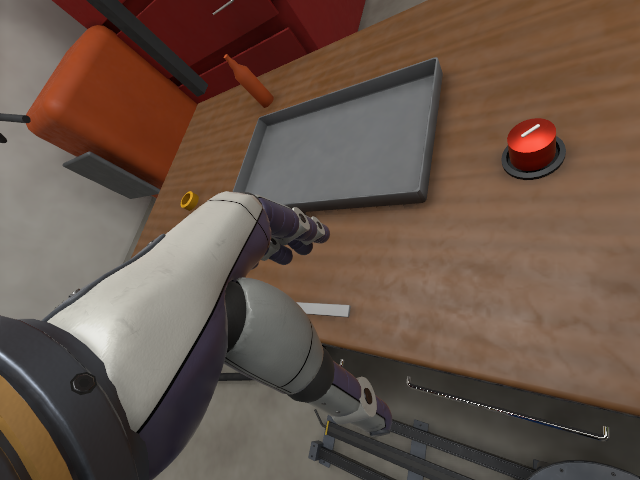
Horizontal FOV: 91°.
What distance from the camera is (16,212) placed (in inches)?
109.13

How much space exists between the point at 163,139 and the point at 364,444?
2723mm

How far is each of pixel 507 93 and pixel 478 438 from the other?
3.936 ft

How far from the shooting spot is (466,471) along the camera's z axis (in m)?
1.164

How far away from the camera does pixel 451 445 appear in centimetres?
118.7

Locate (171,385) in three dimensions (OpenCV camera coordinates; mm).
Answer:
(-32, 32, 68)

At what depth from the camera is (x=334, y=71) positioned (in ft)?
3.349

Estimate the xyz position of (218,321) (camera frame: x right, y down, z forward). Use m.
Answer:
(-0.027, 0.022, 0.084)

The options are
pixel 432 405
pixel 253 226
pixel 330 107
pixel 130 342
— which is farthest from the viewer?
pixel 432 405

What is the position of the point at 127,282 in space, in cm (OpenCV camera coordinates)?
(-4.8, 1.1, 7.8)

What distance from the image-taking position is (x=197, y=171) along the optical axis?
128.3 cm

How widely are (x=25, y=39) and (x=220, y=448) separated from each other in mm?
3805

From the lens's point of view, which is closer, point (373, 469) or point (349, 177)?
point (349, 177)

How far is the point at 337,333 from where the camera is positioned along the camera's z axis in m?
0.646

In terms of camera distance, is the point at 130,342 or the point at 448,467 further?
the point at 448,467

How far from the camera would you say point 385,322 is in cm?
59.9

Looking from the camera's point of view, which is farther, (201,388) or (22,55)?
(22,55)

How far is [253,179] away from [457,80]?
25.11 inches

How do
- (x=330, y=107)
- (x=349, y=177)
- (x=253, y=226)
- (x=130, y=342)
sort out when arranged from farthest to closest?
(x=330, y=107), (x=349, y=177), (x=253, y=226), (x=130, y=342)

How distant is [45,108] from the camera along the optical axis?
2.162m

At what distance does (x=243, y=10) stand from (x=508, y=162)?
84.43 inches

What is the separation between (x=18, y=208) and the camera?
9.129ft

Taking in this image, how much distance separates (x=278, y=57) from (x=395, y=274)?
7.371 ft
